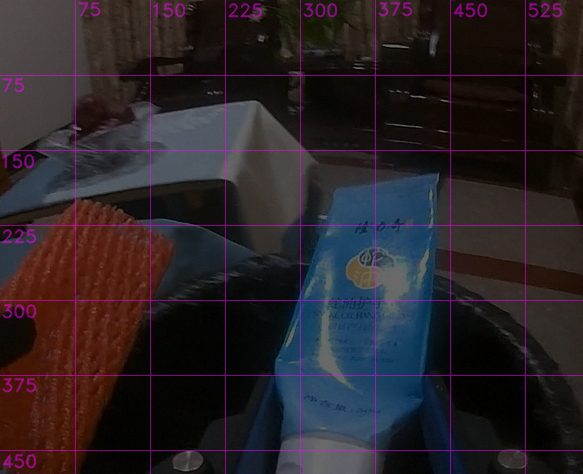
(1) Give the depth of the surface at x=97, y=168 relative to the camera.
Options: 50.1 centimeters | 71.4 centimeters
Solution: 71.4 centimeters
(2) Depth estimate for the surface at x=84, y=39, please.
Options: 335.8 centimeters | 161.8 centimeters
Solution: 335.8 centimeters
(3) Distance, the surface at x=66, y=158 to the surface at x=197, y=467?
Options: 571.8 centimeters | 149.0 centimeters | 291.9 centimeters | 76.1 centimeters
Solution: 76.1 centimeters
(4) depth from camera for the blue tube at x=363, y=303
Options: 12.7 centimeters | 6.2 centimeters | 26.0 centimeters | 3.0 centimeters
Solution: 12.7 centimeters
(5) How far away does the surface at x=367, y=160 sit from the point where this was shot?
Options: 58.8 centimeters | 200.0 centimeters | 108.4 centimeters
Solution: 200.0 centimeters
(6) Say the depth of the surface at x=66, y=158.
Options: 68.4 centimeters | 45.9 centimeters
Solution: 68.4 centimeters
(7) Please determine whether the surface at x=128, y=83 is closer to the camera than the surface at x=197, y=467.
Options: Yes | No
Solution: No
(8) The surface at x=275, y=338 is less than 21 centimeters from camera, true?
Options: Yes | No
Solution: No
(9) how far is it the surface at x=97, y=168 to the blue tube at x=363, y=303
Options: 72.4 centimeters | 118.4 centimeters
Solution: 72.4 centimeters
